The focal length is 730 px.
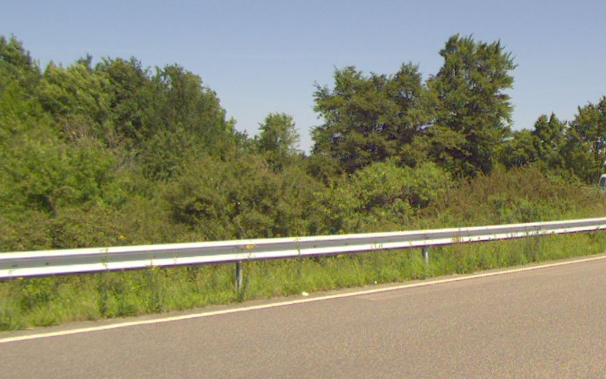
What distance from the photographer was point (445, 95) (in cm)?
4365

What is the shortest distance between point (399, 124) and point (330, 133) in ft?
14.3

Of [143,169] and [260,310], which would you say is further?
[143,169]

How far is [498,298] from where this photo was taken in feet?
30.0

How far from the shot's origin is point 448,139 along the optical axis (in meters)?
40.8

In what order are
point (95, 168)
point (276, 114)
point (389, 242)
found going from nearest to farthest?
point (389, 242), point (95, 168), point (276, 114)

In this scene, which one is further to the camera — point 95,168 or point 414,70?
point 414,70

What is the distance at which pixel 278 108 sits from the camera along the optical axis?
259ft

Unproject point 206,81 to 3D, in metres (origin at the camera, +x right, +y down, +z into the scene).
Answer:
(-9.79, -10.86, 78.37)

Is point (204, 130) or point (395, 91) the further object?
point (204, 130)

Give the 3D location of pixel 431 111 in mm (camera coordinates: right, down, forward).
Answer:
(7859, -4596, 43999)

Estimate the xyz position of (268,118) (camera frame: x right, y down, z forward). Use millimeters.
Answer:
(-3469, -7206, 78142)

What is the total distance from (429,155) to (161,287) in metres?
35.1

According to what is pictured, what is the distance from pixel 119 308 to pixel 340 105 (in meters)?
36.3

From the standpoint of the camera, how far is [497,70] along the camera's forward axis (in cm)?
4450

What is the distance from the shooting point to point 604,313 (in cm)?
799

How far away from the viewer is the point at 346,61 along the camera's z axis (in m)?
47.0

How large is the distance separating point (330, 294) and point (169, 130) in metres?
36.5

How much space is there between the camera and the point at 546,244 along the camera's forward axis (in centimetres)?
1498

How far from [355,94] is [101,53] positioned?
128 feet

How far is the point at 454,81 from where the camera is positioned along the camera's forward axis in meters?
44.0

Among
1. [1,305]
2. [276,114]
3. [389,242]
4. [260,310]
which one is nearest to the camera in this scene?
[260,310]

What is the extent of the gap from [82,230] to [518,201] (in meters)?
13.9
